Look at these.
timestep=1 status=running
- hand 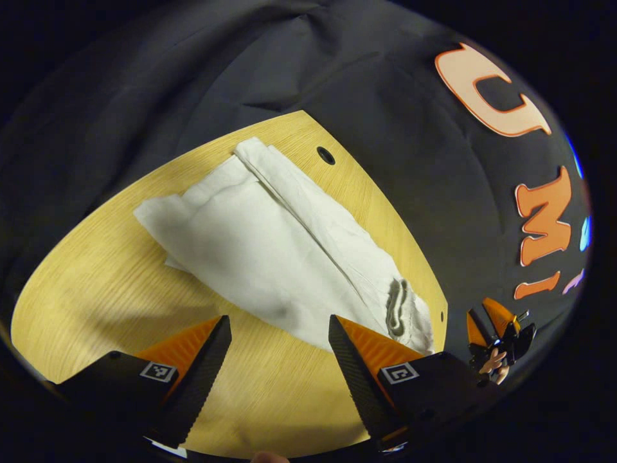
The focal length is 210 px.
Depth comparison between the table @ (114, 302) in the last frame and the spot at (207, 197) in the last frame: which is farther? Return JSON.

{"estimate": "spot at (207, 197) in the last frame"}

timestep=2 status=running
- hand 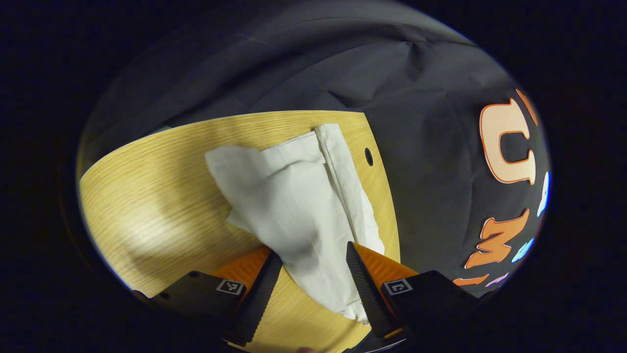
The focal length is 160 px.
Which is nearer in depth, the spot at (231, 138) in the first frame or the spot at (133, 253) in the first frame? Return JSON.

{"estimate": "spot at (133, 253) in the first frame"}

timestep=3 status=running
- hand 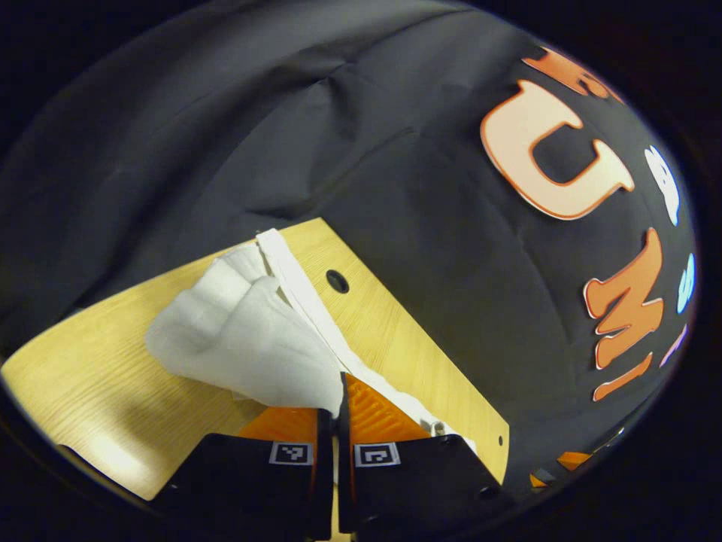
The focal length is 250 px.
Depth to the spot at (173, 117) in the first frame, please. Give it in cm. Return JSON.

{"estimate_cm": 37.8}

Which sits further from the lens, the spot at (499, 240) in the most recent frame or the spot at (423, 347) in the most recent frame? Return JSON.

{"estimate": "spot at (423, 347) in the most recent frame"}

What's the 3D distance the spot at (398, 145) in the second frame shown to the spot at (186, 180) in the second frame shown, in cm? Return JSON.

{"estimate_cm": 54.9}

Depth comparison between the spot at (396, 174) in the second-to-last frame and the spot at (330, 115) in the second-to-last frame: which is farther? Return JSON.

{"estimate": "spot at (396, 174) in the second-to-last frame"}

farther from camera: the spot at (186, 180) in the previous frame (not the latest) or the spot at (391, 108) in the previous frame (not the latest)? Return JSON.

{"estimate": "spot at (391, 108) in the previous frame (not the latest)"}

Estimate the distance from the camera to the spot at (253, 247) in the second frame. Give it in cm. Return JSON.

{"estimate_cm": 12.5}

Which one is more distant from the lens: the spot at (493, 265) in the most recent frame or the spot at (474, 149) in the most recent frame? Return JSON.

{"estimate": "spot at (493, 265) in the most recent frame"}

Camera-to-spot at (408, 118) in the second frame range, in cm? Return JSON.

{"estimate_cm": 39.4}

